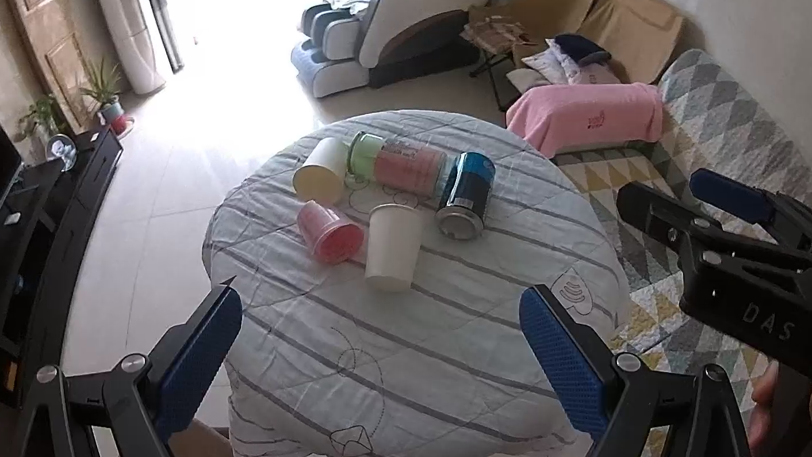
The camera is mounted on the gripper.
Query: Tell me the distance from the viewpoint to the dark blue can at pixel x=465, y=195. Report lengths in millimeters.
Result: About 431 millimeters
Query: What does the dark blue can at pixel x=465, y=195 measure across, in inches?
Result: About 2.3 inches
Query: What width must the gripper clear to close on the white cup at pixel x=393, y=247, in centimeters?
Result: About 5.9 centimeters
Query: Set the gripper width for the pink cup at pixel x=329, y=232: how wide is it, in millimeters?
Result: About 60 millimeters
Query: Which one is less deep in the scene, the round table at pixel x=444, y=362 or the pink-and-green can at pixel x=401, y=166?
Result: The round table
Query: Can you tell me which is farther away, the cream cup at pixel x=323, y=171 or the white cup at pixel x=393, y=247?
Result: The cream cup
